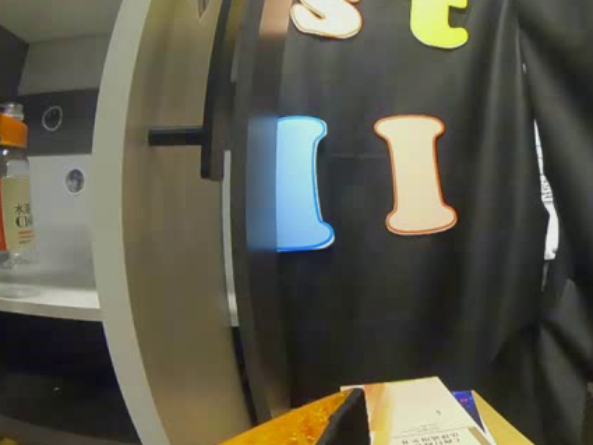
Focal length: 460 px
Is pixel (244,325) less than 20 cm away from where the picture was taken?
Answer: no
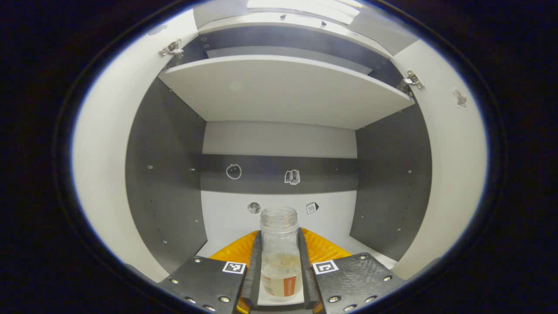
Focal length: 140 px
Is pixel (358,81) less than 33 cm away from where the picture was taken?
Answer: yes
